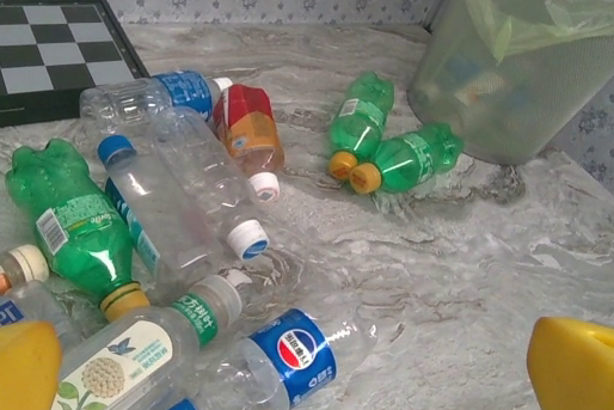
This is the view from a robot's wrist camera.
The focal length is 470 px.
<question>From the white-labelled bottle @ (x=127, y=373), which vertical direction in the image leads to the green bottle @ (x=357, y=127)? Say up or down.</question>
<answer>up</answer>
<question>Is the white-labelled bottle @ (x=127, y=373) to the right of the tool center point of the end effector? True or false?</question>
<answer>false</answer>
<question>If the green bottle @ (x=357, y=127) stays perfectly still, does the gripper have to move to the right to line up with it? True or false?</question>
<answer>true</answer>
<question>The blue-capped bottle @ (x=320, y=340) left of the jaws? True or false?</question>
<answer>false</answer>
<question>Using the green bottle @ (x=357, y=127) as the baseline, is the blue-capped bottle @ (x=320, y=340) farther from the camera or closer to it?</question>
<answer>closer</answer>
